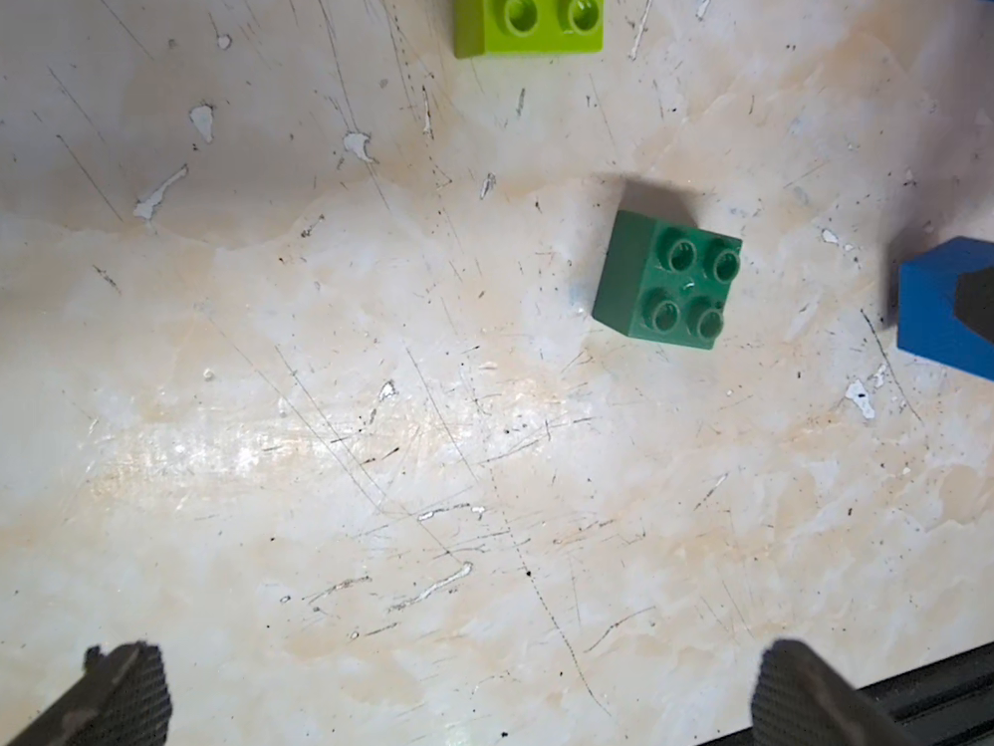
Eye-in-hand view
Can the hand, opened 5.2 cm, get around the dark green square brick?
yes
